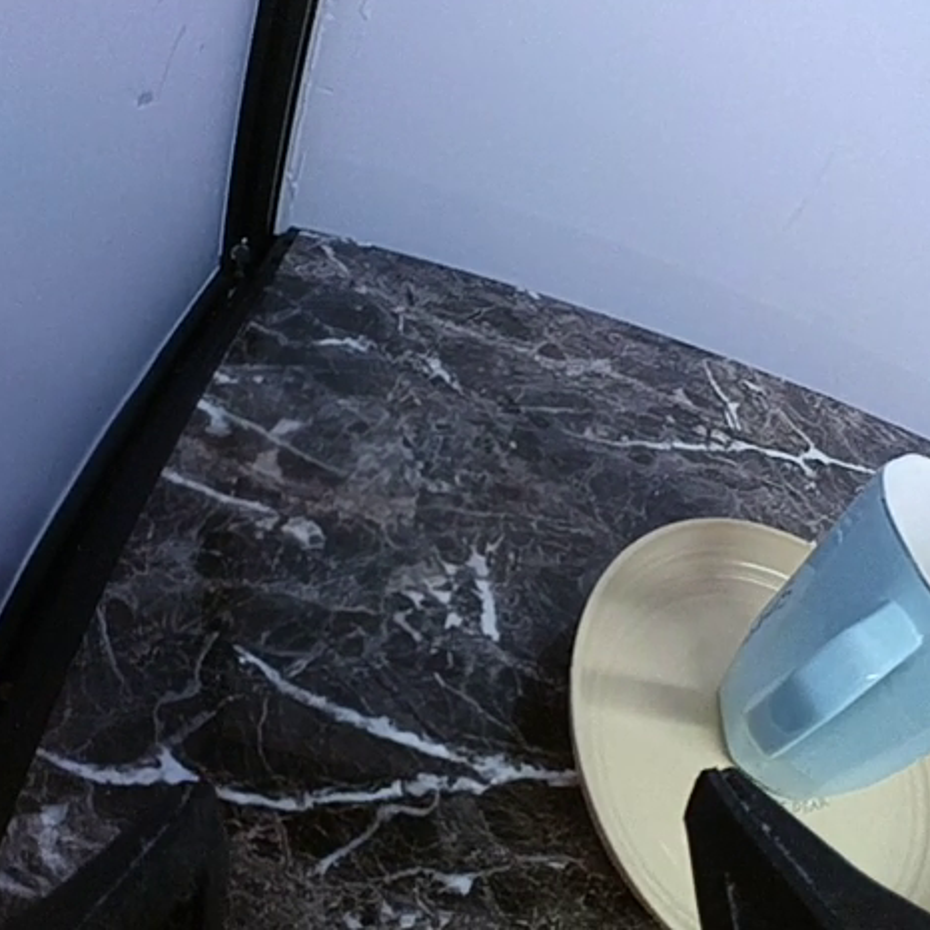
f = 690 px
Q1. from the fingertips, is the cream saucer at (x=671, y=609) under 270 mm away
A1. yes

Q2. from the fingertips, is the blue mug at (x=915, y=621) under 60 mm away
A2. no

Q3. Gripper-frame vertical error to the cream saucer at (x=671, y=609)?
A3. down by 70 mm

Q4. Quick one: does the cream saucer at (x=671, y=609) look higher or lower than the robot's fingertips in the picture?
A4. higher

